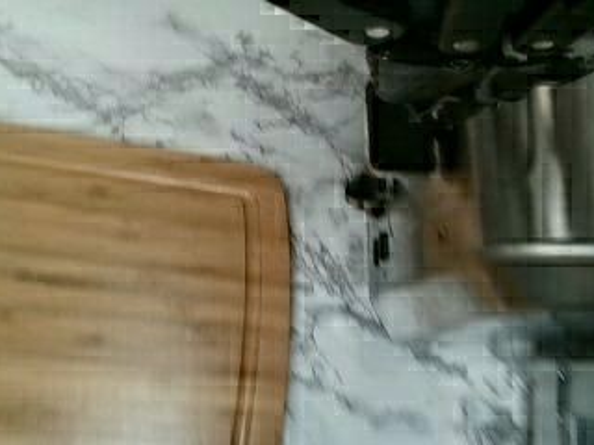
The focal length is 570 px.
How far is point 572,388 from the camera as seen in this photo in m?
0.288

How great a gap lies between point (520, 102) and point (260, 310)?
194 millimetres

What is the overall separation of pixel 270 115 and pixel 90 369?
18.7 cm

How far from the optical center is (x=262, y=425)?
316mm

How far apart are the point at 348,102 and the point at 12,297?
0.234 metres

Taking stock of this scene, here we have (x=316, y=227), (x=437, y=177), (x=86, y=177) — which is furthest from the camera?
(x=316, y=227)

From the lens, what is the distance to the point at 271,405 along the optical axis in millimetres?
319

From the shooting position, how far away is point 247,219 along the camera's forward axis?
34.5 centimetres

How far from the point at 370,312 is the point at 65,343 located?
17.3 centimetres

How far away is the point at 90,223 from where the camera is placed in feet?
1.091

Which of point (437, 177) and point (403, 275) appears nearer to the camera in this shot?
point (437, 177)

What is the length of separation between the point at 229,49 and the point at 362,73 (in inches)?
3.64

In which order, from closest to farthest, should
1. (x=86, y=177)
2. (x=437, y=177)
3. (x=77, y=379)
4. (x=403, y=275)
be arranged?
1. (x=437, y=177)
2. (x=403, y=275)
3. (x=77, y=379)
4. (x=86, y=177)

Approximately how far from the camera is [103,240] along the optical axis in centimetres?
33.1

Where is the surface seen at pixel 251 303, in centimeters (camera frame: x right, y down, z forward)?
(-2.6, 4.7, 33.4)

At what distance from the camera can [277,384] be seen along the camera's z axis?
32.2 centimetres

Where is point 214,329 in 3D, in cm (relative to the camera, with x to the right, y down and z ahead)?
(-4.6, 6.0, 32.6)

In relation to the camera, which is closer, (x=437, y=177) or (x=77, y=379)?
(x=437, y=177)

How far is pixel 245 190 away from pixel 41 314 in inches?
5.09

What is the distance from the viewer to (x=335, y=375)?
0.344 meters

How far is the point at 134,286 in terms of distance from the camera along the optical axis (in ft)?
1.072

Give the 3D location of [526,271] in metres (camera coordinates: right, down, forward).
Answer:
(0.078, 0.017, 0.192)
